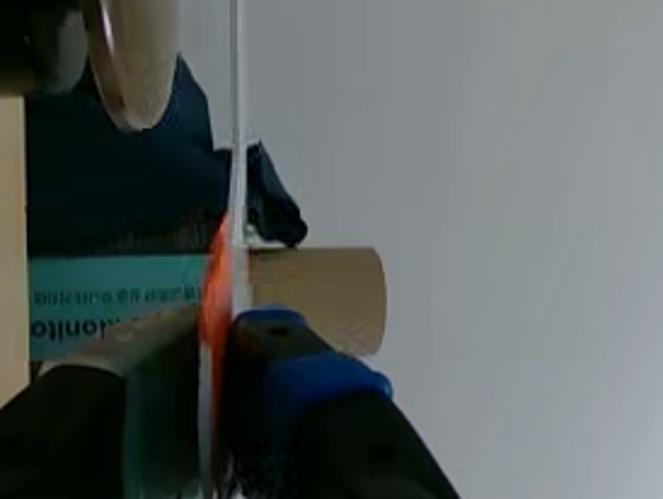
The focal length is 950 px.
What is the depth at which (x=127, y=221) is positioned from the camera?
578mm

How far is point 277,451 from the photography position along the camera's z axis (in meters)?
0.10

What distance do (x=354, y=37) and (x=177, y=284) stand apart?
501 millimetres

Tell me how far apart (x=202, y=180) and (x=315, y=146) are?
1.645 ft

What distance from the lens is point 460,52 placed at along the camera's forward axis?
1.02m

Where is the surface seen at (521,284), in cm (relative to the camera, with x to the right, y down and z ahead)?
(23.7, 4.5, 119.2)

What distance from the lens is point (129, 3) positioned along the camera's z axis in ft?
0.46

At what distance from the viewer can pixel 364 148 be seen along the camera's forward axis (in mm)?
1086

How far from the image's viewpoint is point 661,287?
1.19 metres

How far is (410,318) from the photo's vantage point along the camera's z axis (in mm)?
1228

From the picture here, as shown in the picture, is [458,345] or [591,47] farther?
[458,345]

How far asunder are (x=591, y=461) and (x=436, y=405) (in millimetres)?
263

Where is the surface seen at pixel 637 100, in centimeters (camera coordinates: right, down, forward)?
(33.2, -16.1, 104.8)

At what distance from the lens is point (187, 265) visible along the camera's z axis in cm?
59.4

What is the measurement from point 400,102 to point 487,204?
6.60 inches

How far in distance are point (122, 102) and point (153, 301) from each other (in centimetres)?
45.9

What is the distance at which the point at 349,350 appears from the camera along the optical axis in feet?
2.10

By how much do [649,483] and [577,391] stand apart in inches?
9.55

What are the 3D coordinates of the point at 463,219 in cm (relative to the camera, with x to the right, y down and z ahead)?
(15.6, -3.5, 113.6)
